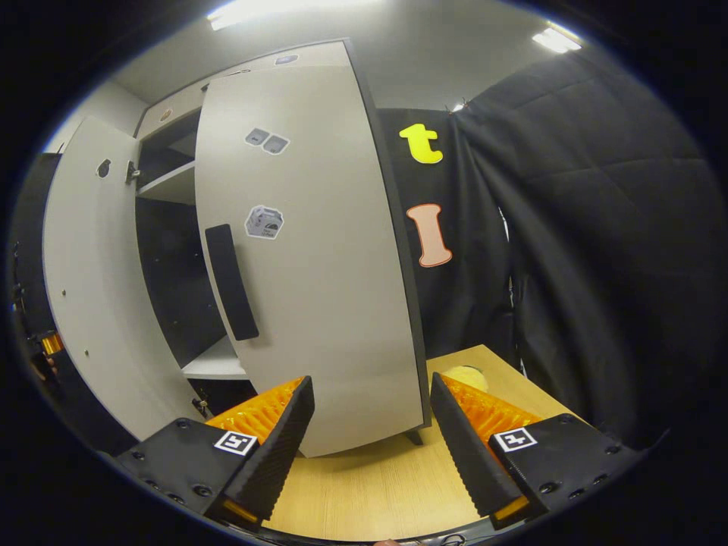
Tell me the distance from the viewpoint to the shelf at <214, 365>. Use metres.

About 0.409 m from the camera.

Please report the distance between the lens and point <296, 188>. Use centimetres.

Maybe 27.6 cm.

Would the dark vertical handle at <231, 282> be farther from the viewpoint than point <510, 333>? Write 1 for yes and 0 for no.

0

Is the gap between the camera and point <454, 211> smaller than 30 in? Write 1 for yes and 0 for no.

0

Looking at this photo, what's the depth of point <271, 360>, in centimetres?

Point <271, 360> sits about 28.6 cm away.

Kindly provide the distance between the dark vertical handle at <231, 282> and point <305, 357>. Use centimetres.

Somewhere around 14.7 cm.

